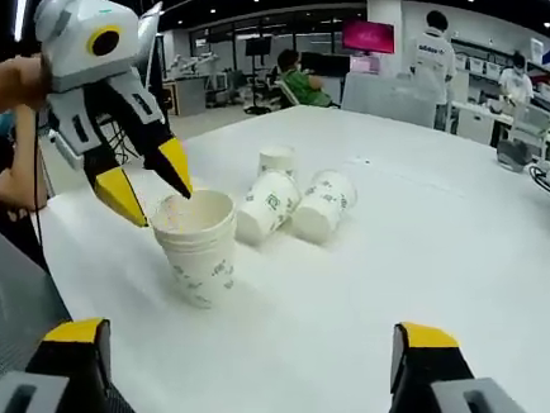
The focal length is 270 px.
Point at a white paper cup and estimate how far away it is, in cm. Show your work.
Position in the image: (331, 196)
Endpoints: (306, 195), (340, 219)
Span in the image = sqrt((340 - 306)**2 + (219 - 195)**2) = 42 px
True span ~ 5.3 cm
Depth = focal length * true span / span in the image = 270 * 5.3 / 42 = 34.1 cm
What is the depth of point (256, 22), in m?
4.82
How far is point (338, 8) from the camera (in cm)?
415.3
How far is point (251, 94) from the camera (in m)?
5.10
